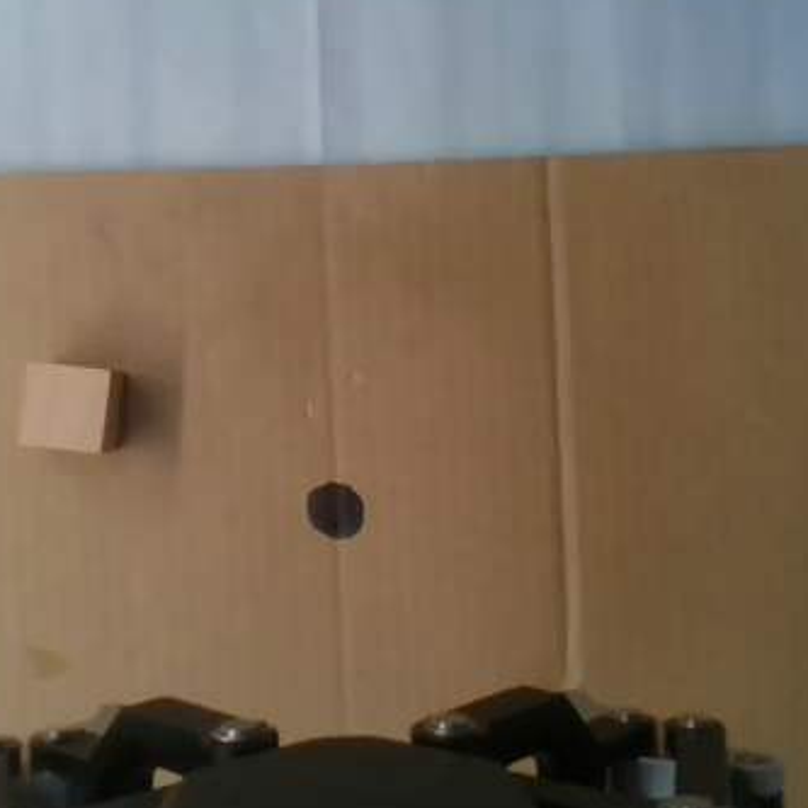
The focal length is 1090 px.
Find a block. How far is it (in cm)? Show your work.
Pixel: (69, 408)
Endpoints: (68, 449), (77, 367)
Size in pixels = sqrt((77 - 68)^2 + (449 - 367)^2) = 82 px
Real size ≈ 2.9 cm
Distance from the camera = focal length * real size / size in pixels = 1090 * 2.9 / 82 = 38.5 cm
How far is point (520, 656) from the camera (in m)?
0.414
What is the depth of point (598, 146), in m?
0.422
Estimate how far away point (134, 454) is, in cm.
41.3
